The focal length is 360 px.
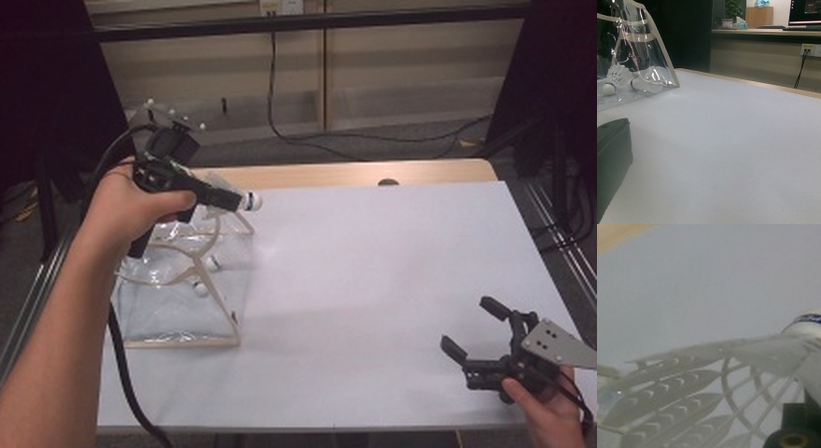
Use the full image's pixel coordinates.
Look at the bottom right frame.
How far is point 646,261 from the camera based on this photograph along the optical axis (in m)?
0.43

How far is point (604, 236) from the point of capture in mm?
469

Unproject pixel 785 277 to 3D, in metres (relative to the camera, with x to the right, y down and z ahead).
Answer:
(0.090, -0.069, 0.425)

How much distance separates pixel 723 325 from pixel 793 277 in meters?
0.11

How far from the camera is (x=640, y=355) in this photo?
0.38 metres

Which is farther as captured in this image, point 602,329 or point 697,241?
point 697,241

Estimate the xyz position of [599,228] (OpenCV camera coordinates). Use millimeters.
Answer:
(-121, -124, 474)

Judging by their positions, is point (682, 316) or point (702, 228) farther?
point (702, 228)

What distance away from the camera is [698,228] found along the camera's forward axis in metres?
0.45

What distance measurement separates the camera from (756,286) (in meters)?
0.42

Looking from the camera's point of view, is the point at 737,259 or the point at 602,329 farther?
the point at 737,259

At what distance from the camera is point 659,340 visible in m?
0.39

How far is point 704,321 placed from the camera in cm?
39.8

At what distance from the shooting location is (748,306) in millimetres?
407

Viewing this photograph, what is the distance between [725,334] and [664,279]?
92 millimetres

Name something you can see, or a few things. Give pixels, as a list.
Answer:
- shuttlecock (783, 362)

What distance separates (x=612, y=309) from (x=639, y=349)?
0.05 m

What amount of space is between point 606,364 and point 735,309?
13.9 cm
